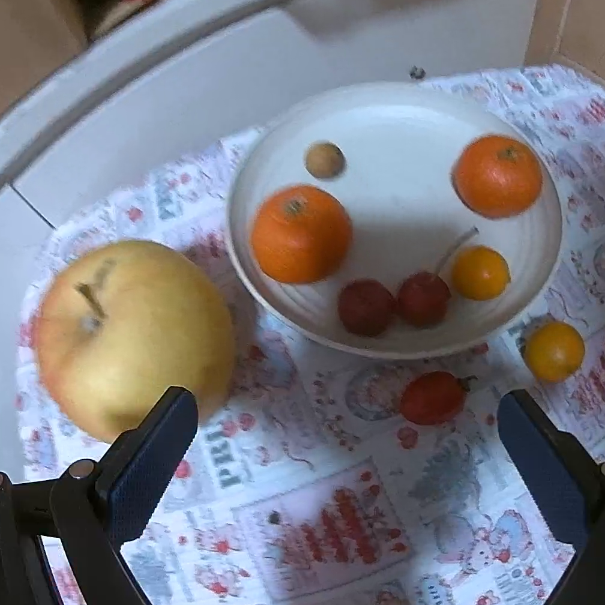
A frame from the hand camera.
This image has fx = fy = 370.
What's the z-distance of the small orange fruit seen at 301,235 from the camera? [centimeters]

16.8cm

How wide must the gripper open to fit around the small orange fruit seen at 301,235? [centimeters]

4.8cm

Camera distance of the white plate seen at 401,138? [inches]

9.4in

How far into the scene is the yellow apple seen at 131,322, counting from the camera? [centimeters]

11.2cm

